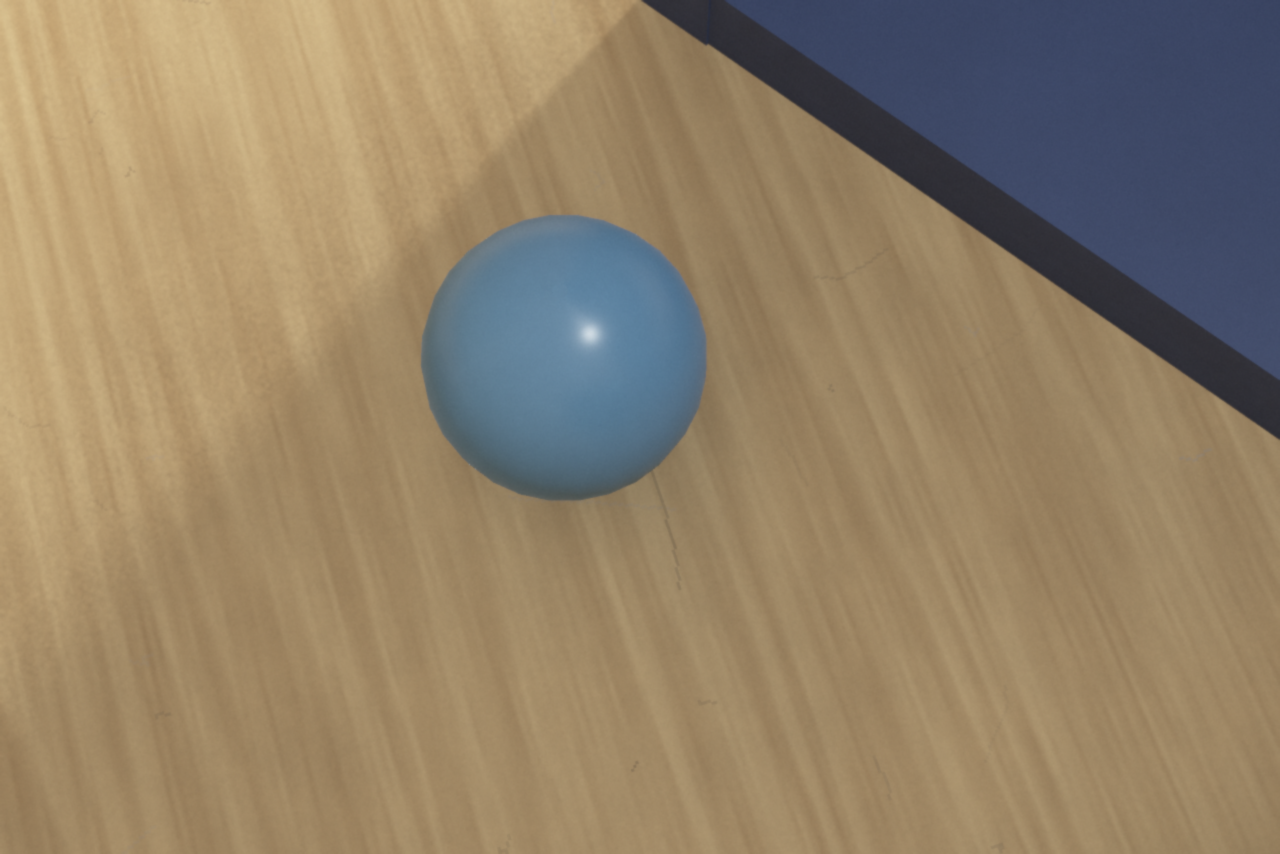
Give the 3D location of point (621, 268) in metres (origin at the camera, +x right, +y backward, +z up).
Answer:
(-0.003, -0.291, 0.023)

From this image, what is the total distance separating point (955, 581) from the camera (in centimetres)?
31.5

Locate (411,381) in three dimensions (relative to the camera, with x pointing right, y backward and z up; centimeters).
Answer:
(-3.7, -32.8, 0.7)

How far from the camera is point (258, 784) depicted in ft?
0.990

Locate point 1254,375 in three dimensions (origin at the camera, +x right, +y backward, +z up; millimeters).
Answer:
(95, -316, 8)

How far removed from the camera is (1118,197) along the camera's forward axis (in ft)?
1.067

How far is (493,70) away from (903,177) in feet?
0.239

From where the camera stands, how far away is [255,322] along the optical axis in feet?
1.091

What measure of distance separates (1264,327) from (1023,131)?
49 millimetres

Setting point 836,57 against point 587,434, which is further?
point 836,57

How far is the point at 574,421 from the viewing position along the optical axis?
0.287 meters

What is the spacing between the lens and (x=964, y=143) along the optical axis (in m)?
0.329

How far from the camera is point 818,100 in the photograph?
344mm

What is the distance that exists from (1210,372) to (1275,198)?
0.030 meters

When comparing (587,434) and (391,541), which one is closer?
(587,434)

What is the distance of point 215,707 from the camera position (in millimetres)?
306

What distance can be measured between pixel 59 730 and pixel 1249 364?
0.620 feet

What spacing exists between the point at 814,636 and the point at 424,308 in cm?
8.3

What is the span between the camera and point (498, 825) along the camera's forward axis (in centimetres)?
29.9

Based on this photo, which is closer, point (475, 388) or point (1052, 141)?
point (475, 388)

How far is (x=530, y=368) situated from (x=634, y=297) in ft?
0.060
